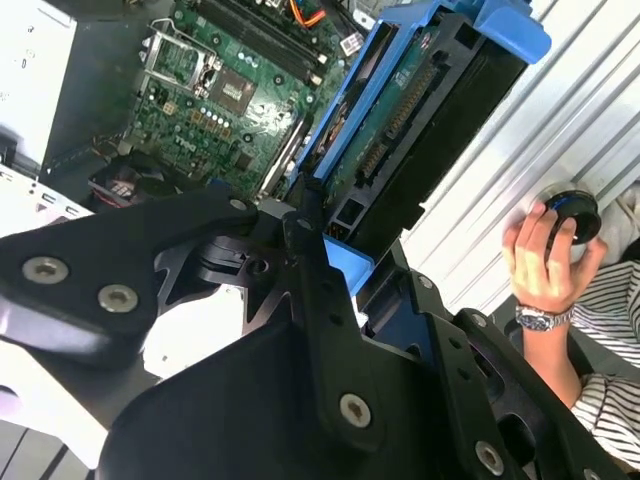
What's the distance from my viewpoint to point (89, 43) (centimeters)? About 31.2 centimeters.
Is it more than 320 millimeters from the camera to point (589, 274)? yes
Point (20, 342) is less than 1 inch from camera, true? no
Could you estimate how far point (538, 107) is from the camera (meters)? 0.439 meters.
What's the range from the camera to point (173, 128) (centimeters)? Roughly 46.3 centimeters.
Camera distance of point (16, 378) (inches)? About 2.5 inches.
